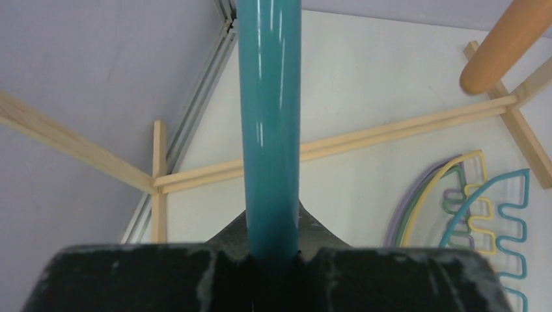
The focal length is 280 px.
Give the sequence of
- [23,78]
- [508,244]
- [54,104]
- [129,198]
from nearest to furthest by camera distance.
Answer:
[23,78], [54,104], [508,244], [129,198]

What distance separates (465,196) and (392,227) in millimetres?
117

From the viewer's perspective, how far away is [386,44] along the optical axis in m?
0.54

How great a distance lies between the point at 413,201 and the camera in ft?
1.36

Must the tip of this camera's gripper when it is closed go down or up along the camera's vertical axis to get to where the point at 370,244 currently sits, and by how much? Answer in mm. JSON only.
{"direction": "down", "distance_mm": 110}

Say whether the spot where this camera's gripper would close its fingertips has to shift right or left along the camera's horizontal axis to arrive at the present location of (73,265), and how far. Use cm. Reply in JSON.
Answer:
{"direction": "left", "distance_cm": 2.2}

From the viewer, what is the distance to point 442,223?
1.343 ft

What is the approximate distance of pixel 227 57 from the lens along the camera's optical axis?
59.2 centimetres

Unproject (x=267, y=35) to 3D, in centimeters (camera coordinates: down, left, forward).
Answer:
(-2.4, 0.3, 5.6)

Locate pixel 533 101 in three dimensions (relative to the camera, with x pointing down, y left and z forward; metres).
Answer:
(-0.092, -0.416, 0.458)

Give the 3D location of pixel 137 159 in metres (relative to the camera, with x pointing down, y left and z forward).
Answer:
(0.005, 0.259, 0.509)

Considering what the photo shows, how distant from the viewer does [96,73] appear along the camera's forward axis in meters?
0.40

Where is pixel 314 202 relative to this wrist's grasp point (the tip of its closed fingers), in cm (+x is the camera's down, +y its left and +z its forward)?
(5.3, -5.6, 29.7)

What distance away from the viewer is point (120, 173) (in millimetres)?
380

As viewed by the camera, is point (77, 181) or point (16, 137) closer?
point (16, 137)

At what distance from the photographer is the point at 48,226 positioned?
37.9 centimetres

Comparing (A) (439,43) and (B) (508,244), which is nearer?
(B) (508,244)

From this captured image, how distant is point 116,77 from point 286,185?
0.46m

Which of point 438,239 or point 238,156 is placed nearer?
point 438,239

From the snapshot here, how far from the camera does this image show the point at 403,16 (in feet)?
1.80

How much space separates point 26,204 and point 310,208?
1.233 ft

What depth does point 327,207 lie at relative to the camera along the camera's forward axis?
0.44 m

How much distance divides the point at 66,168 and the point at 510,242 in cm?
62.1

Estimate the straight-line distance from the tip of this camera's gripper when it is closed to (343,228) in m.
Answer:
0.31

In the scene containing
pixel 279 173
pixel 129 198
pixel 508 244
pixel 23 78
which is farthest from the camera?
pixel 129 198

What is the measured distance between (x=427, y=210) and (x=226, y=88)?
16.33 inches

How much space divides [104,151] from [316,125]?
323 millimetres
